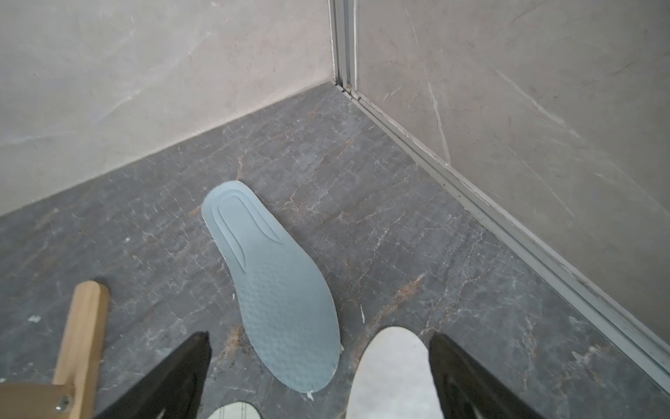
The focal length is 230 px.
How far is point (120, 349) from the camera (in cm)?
22.1
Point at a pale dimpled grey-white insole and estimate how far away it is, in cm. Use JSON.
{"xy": [287, 306], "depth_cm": 22.4}
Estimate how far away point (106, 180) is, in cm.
36.9
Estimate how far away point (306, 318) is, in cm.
21.6
